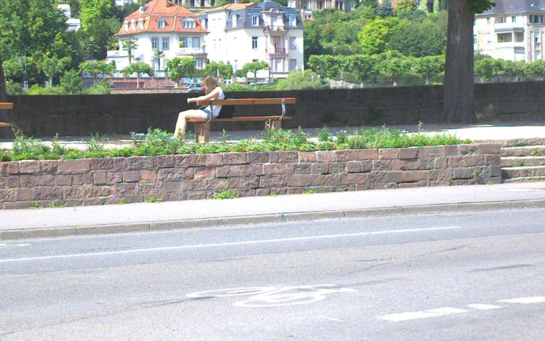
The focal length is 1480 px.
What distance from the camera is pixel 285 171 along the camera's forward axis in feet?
75.9

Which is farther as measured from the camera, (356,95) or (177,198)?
(356,95)

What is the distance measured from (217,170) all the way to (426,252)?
853 centimetres

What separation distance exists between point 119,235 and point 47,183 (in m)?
3.24

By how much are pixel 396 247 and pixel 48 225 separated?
17.6 feet

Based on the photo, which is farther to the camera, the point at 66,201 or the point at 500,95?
the point at 500,95

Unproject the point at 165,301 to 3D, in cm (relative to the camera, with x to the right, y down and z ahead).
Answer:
(-81, 98, 1118)

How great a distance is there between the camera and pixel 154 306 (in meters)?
10.8

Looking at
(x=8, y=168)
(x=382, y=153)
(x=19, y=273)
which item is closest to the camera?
(x=19, y=273)

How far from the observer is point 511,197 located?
2267 centimetres

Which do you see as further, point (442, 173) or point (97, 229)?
point (442, 173)

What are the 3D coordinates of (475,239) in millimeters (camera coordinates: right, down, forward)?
(2124, 713, 15607)

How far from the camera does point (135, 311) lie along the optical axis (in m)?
10.6

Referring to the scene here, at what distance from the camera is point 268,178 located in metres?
22.9

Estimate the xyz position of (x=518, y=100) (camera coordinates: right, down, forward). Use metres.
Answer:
(6.12, -1.73, 36.99)

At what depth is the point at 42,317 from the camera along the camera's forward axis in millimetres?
10459

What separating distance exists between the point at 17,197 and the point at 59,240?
3391 mm

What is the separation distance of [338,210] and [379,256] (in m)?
6.46

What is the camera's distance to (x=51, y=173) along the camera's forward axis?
2096 cm

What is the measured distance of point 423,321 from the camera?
10.2 metres

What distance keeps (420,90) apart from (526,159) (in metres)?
10.7

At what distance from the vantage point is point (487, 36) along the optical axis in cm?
3459

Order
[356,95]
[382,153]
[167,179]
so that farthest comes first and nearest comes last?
[356,95] > [382,153] > [167,179]
